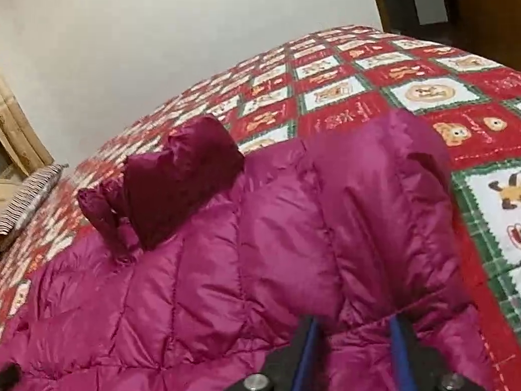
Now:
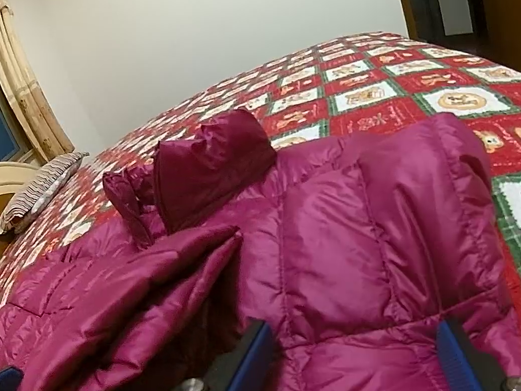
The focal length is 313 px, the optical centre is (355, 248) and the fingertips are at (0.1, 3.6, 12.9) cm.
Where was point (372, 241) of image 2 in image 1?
[326, 245]
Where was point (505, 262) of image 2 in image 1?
[461, 259]
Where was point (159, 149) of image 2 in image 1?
[128, 164]
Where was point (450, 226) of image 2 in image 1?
[397, 227]
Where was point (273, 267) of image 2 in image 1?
[232, 275]
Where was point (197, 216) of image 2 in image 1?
[168, 227]
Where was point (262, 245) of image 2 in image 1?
[222, 252]
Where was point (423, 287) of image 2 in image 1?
[373, 289]
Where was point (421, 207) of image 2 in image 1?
[368, 209]
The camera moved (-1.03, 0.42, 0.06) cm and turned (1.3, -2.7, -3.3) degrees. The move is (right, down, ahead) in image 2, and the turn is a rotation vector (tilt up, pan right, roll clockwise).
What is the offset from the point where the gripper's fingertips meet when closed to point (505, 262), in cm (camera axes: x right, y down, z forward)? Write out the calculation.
Match in image 1: (461, 259)
Lens distortion: too large to triangulate
Depth by eye ≈ 12.9 cm
Right of the camera ≈ 6.8 cm
Down from the camera ≈ 0.6 cm
Offset = (right, down, depth) - fingertips = (6.8, 0.6, 12.9) - (0.1, 3.6, 12.9) = (6.7, -3.0, 0.0) cm
Would the fingertips close on that exact spot? no
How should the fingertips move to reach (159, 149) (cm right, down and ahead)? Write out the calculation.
Match in image 1: (128, 164)
Lens distortion: too large to triangulate
Depth by eye ≈ 15.7 cm
Right of the camera ≈ -11.9 cm
Down from the camera ≈ -6.0 cm
Offset = (right, down, depth) - fingertips = (-11.9, -6.0, 15.7) - (0.1, 3.6, 12.9) = (-12.0, -9.6, 2.8) cm
Would the fingertips close on that exact spot? no
